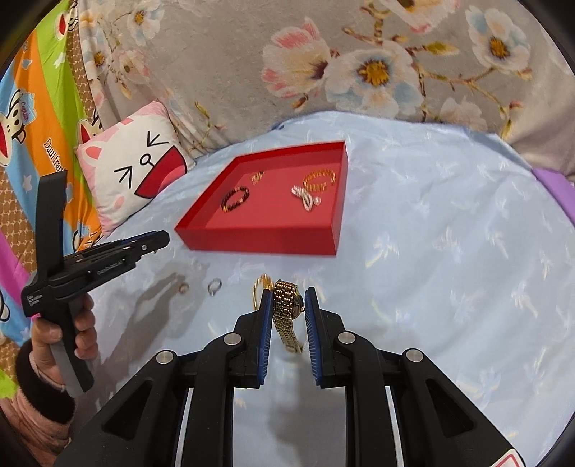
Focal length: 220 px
Measure how far the spot at pixel (414, 226) and the gold watch seen at (286, 308) are from each other. [centimeters]
=> The distance is about 22.0 centimeters.
what depth is the gold watch seen at (286, 308) at
[centimeters]
=> Close to 12.3 centimeters.
From where this photo was taken, how far away is the spot at pixel (335, 89)? [centimeters]
=> Roughly 40.9 centimeters from the viewpoint.
From where this photo was taken, how far away is the spot at pixel (248, 281)? [centimeters]
=> Around 26.7 centimeters.
distance camera the spot at pixel (237, 202)
[centimeters]
=> Maybe 39.6 centimeters.
hey which is further back, the spot at pixel (428, 285) or the spot at pixel (283, 407)
=> The spot at pixel (428, 285) lies farther out.
Range to the spot at pixel (212, 246)? [centimeters]
=> 31.4 centimeters.
